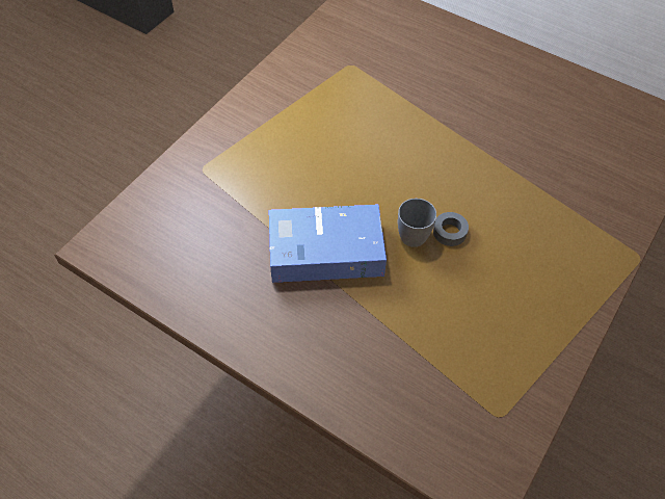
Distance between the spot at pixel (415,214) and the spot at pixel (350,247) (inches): 5 inches
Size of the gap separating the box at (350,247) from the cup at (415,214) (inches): 1 inch
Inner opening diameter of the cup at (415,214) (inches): 2 inches
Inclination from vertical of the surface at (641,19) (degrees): 0 degrees
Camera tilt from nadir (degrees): 34 degrees
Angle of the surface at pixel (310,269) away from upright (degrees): 1 degree
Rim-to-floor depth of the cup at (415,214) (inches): 2 inches
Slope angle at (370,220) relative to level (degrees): 0 degrees
